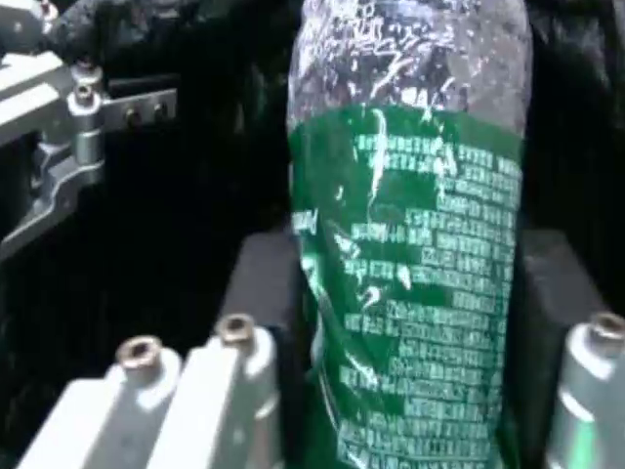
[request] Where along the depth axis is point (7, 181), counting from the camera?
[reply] about 157 mm
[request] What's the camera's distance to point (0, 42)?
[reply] about 187 mm
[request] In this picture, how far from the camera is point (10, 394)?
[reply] about 193 mm
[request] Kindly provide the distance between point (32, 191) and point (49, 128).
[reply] about 17 mm
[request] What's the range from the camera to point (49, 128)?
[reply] about 164 mm
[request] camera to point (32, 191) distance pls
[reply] about 168 mm
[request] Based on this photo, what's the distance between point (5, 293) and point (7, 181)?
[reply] about 50 mm
